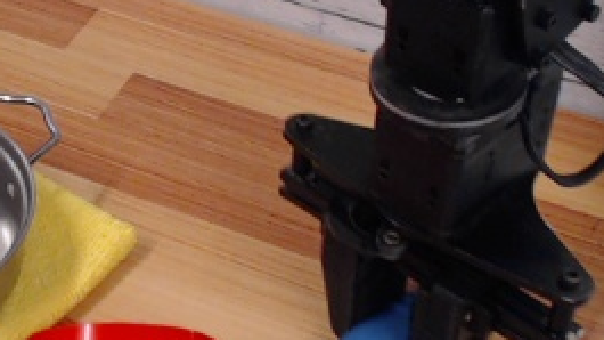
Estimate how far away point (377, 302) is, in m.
0.438
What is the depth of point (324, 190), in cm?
42.0
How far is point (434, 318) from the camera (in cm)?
39.4
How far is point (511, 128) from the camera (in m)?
0.371
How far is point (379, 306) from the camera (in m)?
0.441
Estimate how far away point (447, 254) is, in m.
0.399
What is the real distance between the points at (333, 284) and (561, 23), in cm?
11.5
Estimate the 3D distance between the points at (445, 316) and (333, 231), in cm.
4.2
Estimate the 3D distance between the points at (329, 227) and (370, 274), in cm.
2.5
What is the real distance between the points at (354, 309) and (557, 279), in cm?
7.7
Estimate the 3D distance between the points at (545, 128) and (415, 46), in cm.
6.4
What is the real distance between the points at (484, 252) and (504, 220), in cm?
1.4
